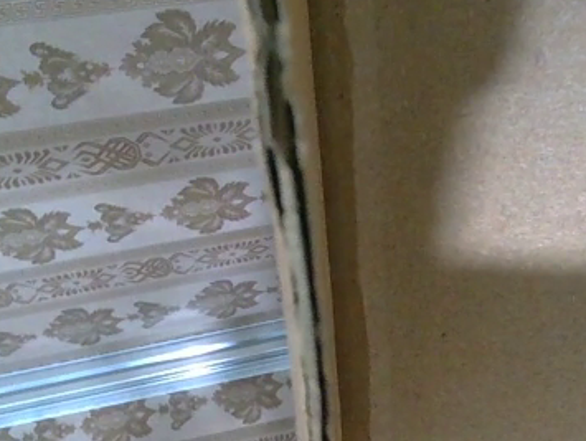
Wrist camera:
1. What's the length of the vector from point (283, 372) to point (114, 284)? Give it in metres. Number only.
0.209
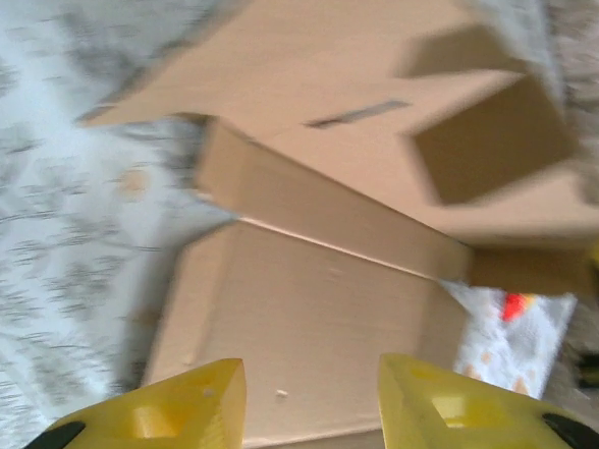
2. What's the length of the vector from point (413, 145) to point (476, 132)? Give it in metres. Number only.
0.036
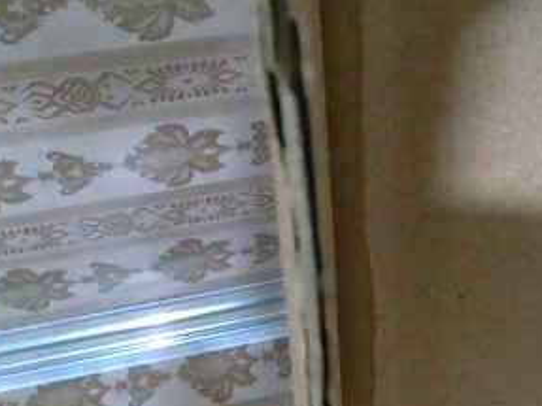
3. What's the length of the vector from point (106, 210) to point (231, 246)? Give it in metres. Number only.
0.122
